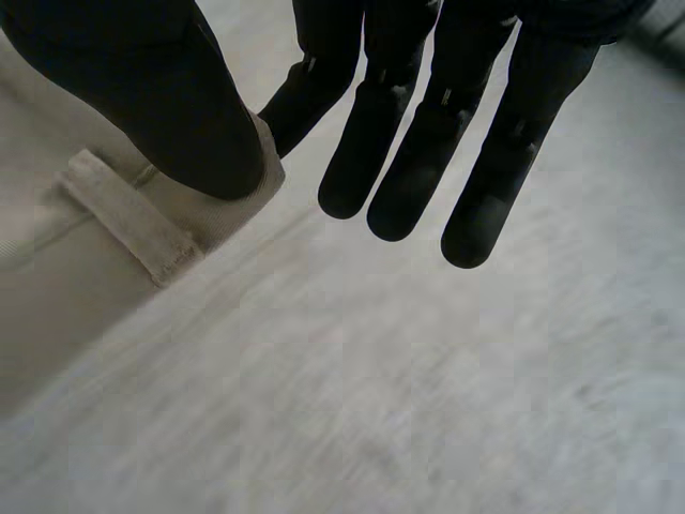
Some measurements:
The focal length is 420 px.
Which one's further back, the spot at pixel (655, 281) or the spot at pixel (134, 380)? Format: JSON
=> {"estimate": "spot at pixel (655, 281)"}
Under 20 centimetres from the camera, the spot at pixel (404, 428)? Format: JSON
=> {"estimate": false}
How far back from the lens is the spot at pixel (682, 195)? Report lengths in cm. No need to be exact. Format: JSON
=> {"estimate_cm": 78}
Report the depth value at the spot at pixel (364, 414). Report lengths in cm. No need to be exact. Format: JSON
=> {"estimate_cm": 53}
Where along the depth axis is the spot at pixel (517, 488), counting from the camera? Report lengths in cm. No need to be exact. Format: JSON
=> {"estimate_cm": 52}
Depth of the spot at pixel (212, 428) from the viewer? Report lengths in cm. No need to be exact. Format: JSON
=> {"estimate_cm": 49}
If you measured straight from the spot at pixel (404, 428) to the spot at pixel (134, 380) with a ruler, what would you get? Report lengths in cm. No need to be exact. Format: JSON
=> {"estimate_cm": 33}
